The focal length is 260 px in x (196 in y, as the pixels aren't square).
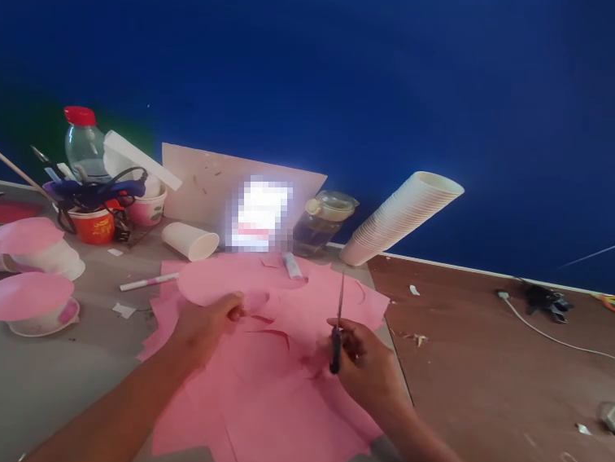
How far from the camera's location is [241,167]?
395 mm

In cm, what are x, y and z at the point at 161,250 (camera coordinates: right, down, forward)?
(-24.1, 4.3, 39.0)

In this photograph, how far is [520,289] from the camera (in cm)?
64.9

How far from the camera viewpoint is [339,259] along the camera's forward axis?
538 millimetres

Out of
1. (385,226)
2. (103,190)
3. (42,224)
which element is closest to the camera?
(42,224)

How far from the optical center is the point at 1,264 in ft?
0.789

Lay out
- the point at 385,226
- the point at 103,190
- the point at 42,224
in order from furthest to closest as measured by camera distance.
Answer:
the point at 385,226 → the point at 103,190 → the point at 42,224

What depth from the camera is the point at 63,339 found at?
237 millimetres

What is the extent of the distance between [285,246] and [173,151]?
0.910ft

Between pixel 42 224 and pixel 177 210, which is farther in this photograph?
pixel 177 210

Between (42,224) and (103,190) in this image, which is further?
(103,190)

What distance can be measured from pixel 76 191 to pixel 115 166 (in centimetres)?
7.4

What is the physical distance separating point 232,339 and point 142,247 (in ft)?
0.802

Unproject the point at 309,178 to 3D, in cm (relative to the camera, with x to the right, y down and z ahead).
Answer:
(0.0, -10.7, 42.4)

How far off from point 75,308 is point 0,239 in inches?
5.26

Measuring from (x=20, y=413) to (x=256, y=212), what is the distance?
1.553 feet

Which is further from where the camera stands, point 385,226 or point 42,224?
point 385,226

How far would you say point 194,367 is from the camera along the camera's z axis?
229 millimetres

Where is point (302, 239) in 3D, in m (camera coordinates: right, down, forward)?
(-0.011, 0.019, 0.464)

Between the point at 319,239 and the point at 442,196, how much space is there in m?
0.186

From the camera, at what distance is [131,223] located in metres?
0.416

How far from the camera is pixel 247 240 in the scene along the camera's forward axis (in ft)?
1.560

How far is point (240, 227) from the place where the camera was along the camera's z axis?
0.473 metres
